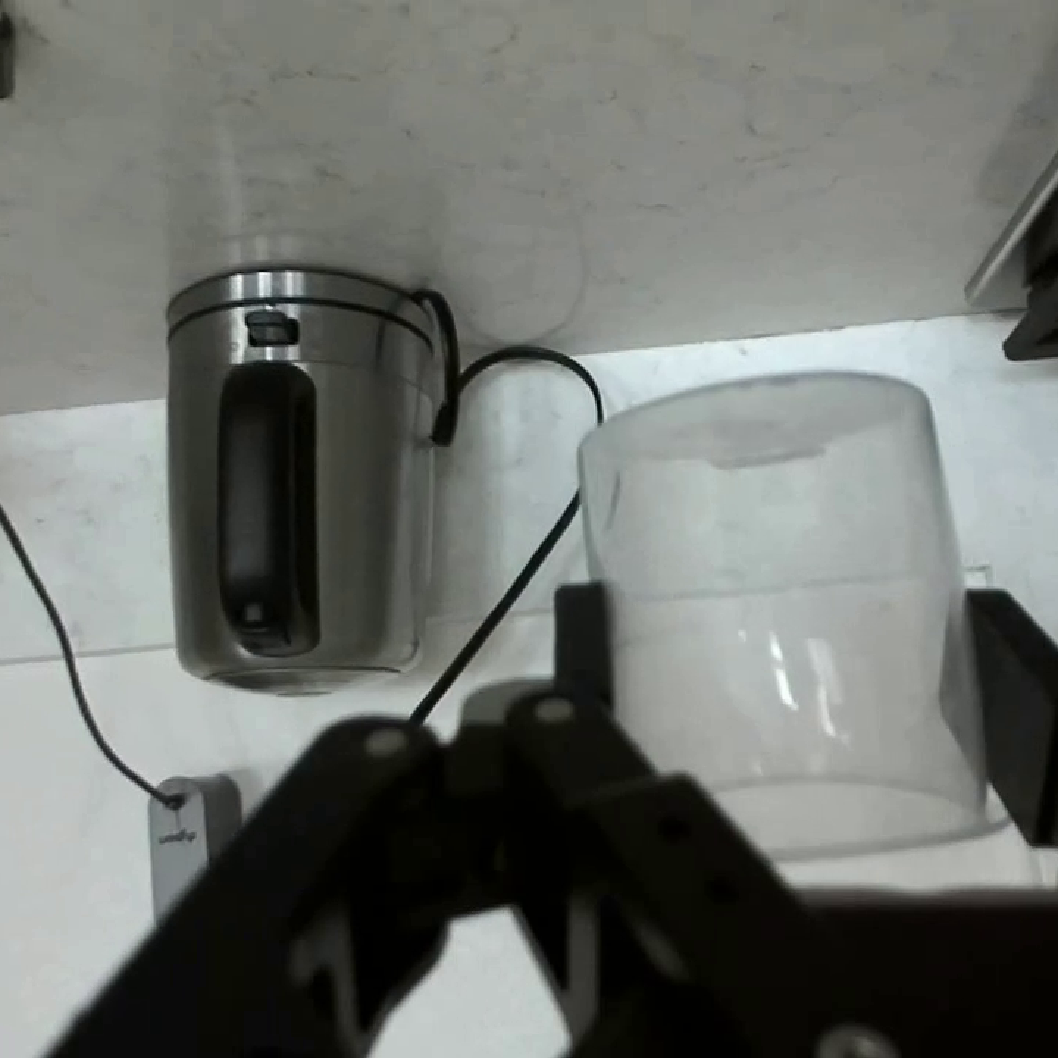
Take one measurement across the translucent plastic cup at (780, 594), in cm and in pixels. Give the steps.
True span ≈ 6.8 cm
Edges: (746, 382), (822, 855)
Span in the image = √((822 − 746)² + (855 − 382)²) = 479 px
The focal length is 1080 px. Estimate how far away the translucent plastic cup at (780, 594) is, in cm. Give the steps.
Distance from the camera = focal length × true span / span in the image = 1080 × 6.8 / 479 = 15.3 cm
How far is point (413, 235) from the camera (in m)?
0.495
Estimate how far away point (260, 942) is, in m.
0.088
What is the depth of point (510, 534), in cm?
63.4
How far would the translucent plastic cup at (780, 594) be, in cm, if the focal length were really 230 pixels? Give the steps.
Distance from the camera = focal length × true span / span in the image = 230 × 6.8 / 479 = 3.3 cm
